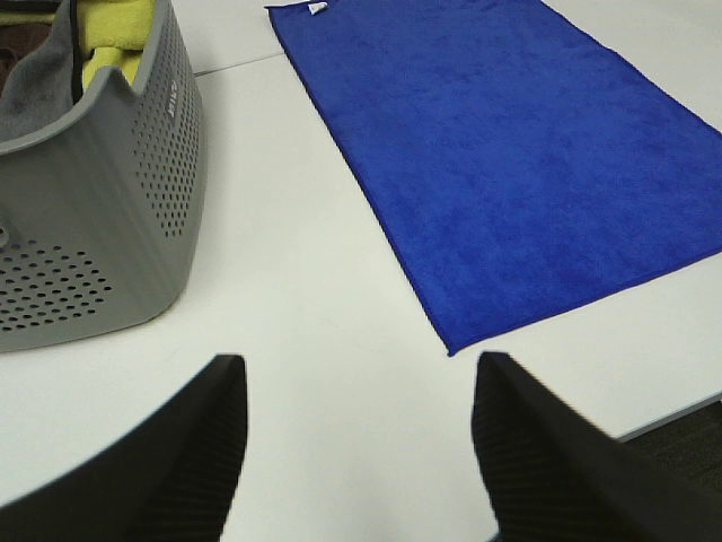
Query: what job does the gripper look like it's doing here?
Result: folding laundry
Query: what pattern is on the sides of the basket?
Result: The sides have rows of small holes.
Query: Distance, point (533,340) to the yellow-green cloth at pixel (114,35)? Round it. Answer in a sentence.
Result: It comes to 0.43 m.
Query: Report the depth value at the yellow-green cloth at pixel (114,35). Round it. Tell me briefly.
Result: 0.48 m from the camera.
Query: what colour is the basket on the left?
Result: grey
